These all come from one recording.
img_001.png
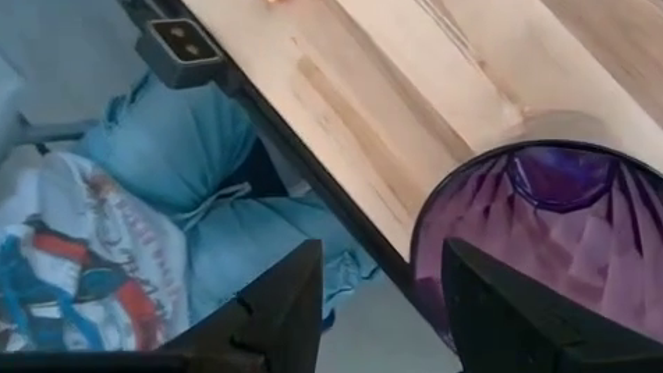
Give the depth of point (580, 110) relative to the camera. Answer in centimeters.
25.9cm
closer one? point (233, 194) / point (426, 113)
point (426, 113)
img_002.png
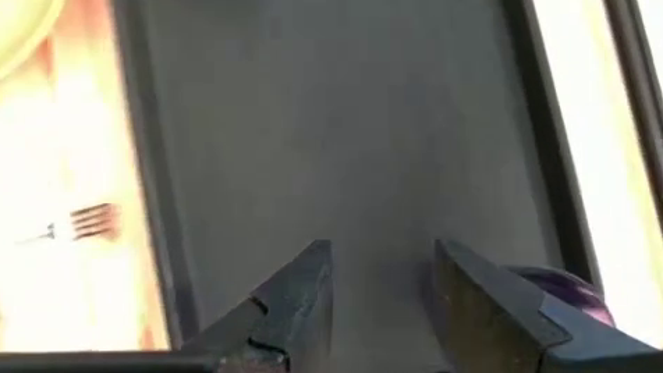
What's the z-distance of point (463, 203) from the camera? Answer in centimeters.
39.1cm
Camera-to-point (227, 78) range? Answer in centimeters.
39.6cm
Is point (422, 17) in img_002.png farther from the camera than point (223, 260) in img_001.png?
no
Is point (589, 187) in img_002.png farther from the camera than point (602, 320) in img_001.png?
yes
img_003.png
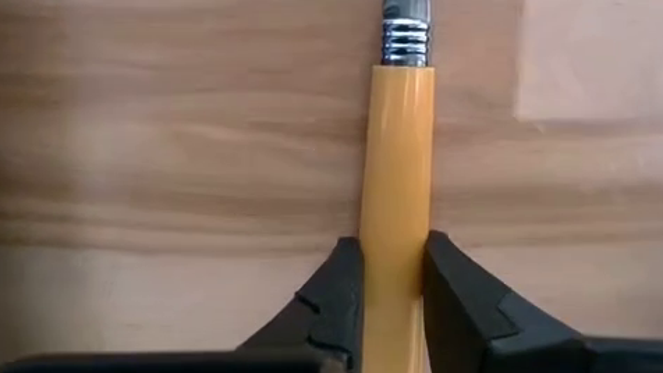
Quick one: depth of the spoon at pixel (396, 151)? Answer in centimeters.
9.7cm
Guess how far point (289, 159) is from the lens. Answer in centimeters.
10.7cm
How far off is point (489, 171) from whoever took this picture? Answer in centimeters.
11.0cm
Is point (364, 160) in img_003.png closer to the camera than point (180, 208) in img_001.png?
yes
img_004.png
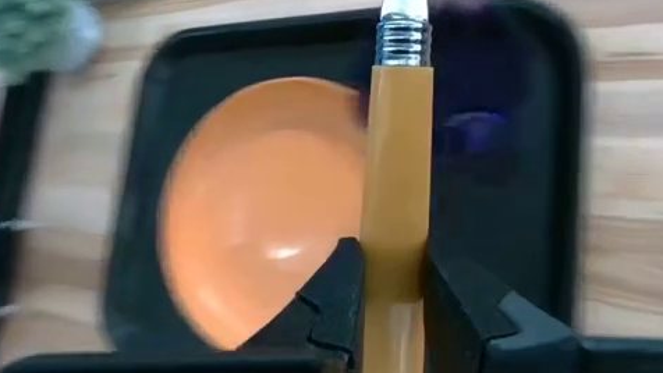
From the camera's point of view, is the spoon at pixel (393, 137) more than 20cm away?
no
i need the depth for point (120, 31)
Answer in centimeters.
57.7cm
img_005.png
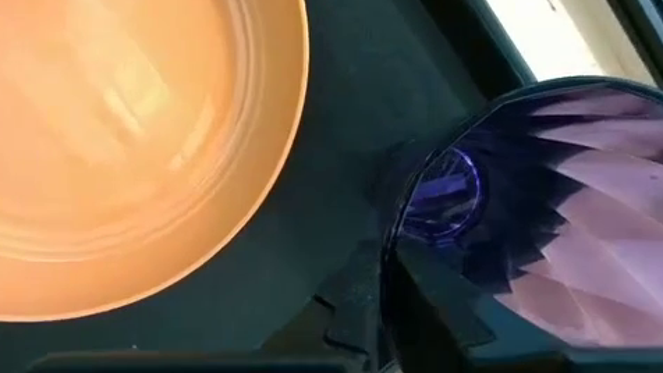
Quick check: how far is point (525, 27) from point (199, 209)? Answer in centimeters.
20.9cm
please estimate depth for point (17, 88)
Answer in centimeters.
22.5cm
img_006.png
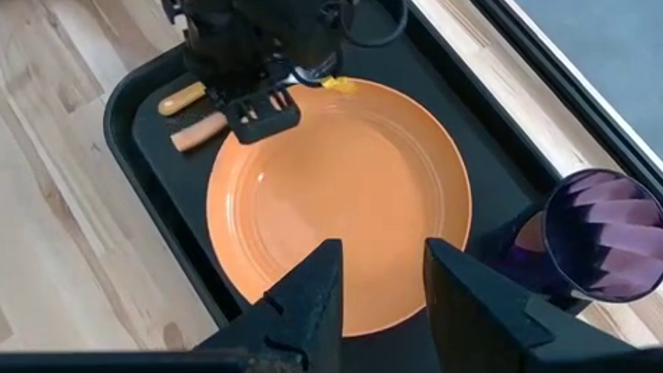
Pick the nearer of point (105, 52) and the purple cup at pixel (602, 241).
the purple cup at pixel (602, 241)
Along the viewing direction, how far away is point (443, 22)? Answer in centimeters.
52.2cm
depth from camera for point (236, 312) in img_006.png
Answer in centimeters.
42.6cm
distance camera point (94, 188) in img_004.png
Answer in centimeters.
55.0cm
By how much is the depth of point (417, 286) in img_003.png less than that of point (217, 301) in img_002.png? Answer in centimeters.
29.4cm
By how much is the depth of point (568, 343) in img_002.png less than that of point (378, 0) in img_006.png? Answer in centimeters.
46.5cm
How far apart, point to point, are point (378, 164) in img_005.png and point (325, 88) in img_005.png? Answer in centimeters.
5.2cm
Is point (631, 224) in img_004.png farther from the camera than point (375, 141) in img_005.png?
yes
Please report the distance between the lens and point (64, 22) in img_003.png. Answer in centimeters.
9.7cm
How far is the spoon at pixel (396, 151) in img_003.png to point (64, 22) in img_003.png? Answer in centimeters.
7.6cm
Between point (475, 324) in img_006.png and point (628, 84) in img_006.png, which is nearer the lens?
point (475, 324) in img_006.png
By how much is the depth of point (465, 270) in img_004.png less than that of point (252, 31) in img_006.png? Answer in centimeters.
26.3cm
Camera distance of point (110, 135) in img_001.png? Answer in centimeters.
71.8cm
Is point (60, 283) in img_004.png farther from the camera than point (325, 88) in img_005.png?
yes
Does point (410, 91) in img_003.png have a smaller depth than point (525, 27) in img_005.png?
yes
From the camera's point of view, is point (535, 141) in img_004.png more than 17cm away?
yes
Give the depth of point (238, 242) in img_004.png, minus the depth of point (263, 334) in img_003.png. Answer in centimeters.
38.3cm
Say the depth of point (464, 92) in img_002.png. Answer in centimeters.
39.7cm
